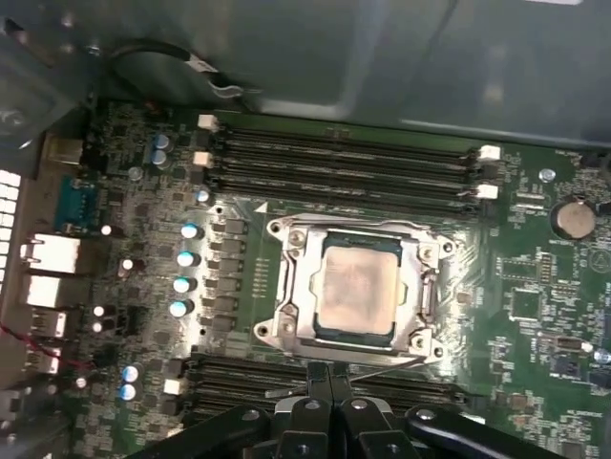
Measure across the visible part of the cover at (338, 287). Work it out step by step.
True size ≈ 8.3 cm
Opposite edges: (279, 281), (436, 298)
Size in pixels = sqrt((436 - 279)^2 + (298 - 281)^2) = 158 px
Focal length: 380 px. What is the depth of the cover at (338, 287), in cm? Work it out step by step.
Distance from the camera = focal length * true size / size in pixels = 380 * 8.3 / 158 = 20.0 cm
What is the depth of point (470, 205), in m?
0.199
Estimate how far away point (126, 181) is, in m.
0.210
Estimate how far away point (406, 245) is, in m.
0.200
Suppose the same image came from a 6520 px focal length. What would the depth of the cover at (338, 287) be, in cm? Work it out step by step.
Distance from the camera = focal length * true size / size in pixels = 6520 * 8.3 / 158 = 342.5 cm
